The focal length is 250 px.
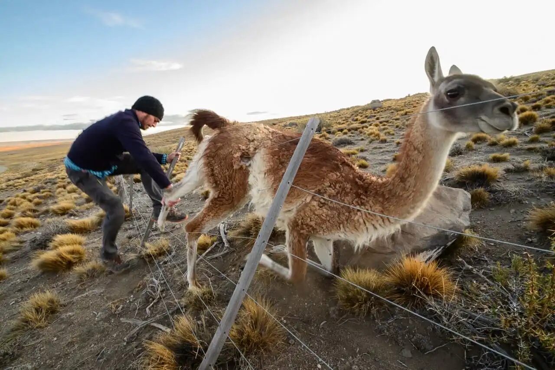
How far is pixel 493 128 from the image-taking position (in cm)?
216

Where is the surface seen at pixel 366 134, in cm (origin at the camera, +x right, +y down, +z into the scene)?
(503, -284, 1385)

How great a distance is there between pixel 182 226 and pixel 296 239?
4028 mm

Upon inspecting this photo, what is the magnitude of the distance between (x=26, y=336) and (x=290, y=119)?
67.9 metres

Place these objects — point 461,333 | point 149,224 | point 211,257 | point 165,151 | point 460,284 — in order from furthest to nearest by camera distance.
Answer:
point 165,151
point 149,224
point 211,257
point 460,284
point 461,333

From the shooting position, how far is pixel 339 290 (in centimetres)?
283

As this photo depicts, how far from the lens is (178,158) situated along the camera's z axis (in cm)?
473

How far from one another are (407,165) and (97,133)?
12.6ft

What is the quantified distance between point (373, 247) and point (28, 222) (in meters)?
11.0

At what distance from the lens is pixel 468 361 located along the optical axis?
2.01 meters

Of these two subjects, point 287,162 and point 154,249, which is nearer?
point 287,162

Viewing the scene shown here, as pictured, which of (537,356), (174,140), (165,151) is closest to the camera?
(537,356)

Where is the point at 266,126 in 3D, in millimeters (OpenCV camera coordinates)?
(-160, -883, 3697)

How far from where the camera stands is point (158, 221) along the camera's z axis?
13.6ft

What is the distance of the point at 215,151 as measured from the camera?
3338mm

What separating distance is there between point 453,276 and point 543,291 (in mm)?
1029

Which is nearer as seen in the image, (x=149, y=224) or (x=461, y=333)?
(x=461, y=333)

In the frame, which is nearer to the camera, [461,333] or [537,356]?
[537,356]

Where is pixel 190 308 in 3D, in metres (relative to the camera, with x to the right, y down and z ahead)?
(-1.11, 1.58, 3.13)

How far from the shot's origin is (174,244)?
5.07m

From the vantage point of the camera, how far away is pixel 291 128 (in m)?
21.3

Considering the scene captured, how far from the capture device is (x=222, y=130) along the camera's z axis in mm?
3520

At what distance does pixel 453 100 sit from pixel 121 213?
14.2 ft
